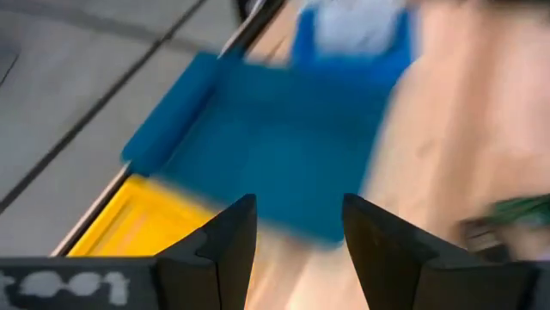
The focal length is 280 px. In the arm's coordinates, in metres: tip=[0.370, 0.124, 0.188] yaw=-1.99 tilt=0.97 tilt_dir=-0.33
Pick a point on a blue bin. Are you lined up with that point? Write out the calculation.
Blue bin: at (275, 147)
Going straight down, the gripper lands at: (313, 292)
Offset right in the picture ≈ -0.034 m
Offset up in the picture ≈ 0.163 m
Picture right, in the arm's axes = (cos(yaw), sin(yaw)) = (cos(-1.99), sin(-1.99)) = (-0.407, -0.913)
Picture up, in the arm's axes = (-sin(yaw), cos(yaw)) = (0.913, -0.407)
Move = offset right * picture right + offset up * picture up = -0.034 * (-0.407, -0.913) + 0.163 * (0.913, -0.407) = (0.163, -0.035) m
Goal = tip + move = (0.370, 0.124) + (0.163, -0.035) = (0.533, 0.089) m
Distance to move = sqrt(0.163^2 + (-0.035)^2) = 0.167 m
Lined up (within 0.02 m)? 0.167 >= 0.02, so no
